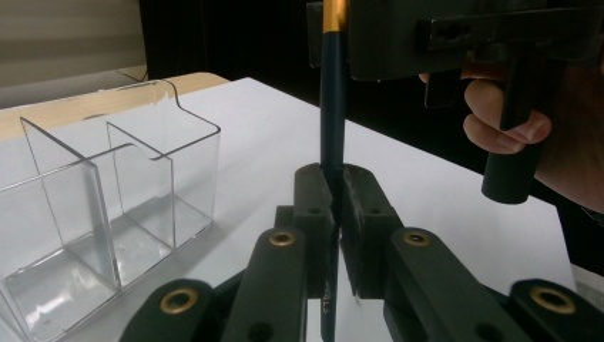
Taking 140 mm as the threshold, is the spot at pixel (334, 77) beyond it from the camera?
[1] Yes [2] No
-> 2
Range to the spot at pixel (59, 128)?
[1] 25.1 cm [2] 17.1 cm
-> 2
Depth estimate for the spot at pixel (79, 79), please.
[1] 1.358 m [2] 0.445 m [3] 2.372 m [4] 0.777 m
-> 1
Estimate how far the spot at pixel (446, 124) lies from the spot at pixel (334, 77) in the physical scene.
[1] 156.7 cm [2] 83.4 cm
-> 2
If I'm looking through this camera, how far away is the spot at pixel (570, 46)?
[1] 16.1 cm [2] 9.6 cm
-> 2
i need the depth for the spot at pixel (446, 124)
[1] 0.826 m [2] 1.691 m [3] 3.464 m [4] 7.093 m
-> 1
